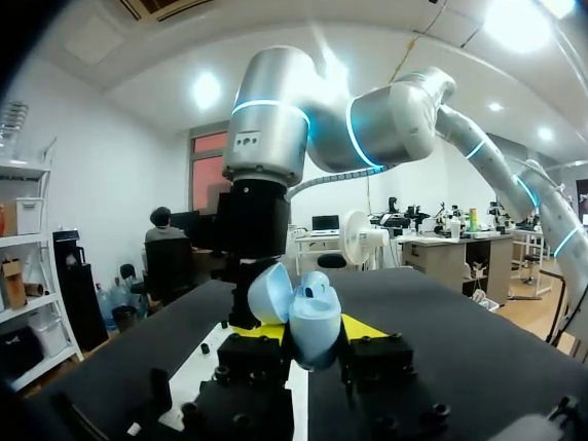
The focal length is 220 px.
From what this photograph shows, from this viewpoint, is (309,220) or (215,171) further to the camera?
(215,171)

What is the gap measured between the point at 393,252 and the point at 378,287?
1961 millimetres

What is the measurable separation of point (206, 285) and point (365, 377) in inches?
25.35

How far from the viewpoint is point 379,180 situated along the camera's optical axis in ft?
8.504

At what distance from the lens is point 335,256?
2032mm

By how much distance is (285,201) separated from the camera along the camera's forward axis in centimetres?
24.2

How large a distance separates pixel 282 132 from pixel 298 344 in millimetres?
191

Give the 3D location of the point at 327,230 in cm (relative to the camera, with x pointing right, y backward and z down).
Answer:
(39.4, -253.6, 12.1)

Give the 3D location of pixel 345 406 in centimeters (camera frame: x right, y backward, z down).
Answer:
(4.3, -13.9, 16.9)

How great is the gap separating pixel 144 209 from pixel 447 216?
3650 millimetres

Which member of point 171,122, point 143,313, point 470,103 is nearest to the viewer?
point 143,313

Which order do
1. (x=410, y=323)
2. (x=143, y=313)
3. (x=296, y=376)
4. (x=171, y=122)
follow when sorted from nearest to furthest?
(x=296, y=376) < (x=410, y=323) < (x=143, y=313) < (x=171, y=122)

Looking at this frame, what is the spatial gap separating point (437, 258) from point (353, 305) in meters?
1.233

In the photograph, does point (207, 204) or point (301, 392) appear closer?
point (301, 392)

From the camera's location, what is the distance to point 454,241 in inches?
48.01

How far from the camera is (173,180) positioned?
292.5 cm

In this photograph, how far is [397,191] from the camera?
8.315 feet

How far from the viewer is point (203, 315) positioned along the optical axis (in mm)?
381

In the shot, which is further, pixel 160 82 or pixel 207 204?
pixel 207 204

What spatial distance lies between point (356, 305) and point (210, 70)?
2417 millimetres

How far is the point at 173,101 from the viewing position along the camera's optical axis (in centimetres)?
209.6

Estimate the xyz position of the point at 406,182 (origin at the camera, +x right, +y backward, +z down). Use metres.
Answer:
(1.442, -2.505, -0.515)

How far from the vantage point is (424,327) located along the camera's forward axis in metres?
0.259
